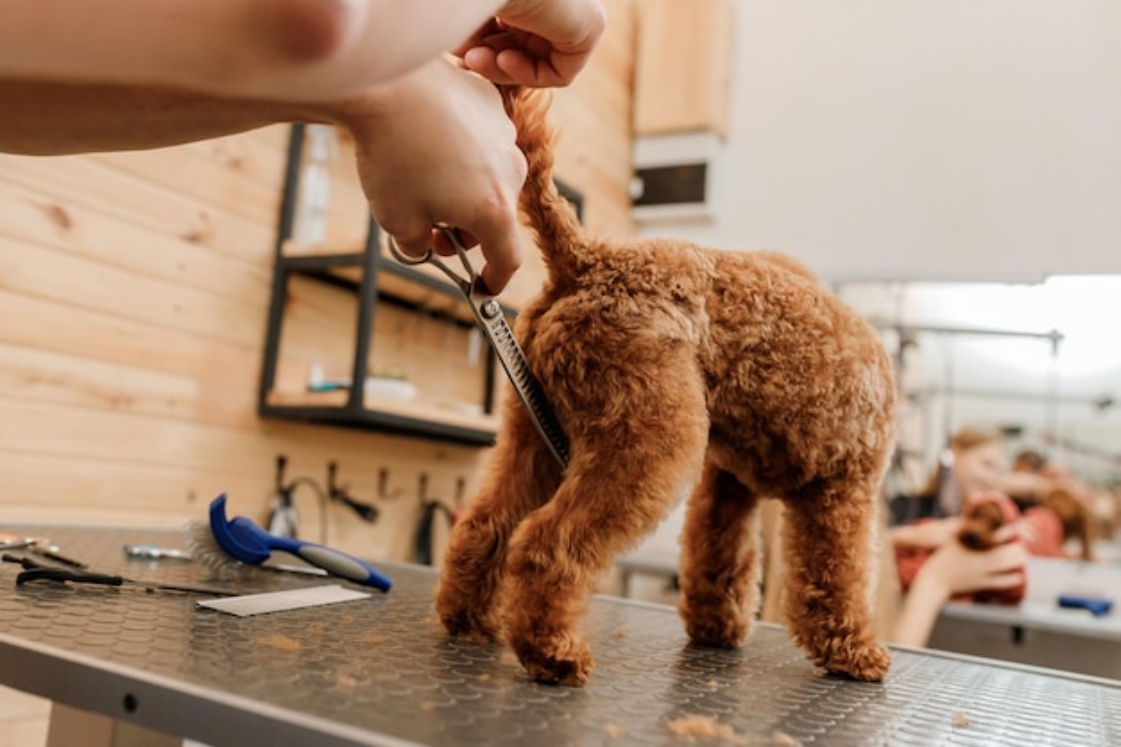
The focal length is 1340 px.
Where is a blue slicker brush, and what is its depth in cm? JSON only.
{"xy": [264, 545], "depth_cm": 110.1}
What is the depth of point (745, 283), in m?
0.869
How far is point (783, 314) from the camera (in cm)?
86.9
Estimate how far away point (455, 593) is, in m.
0.892
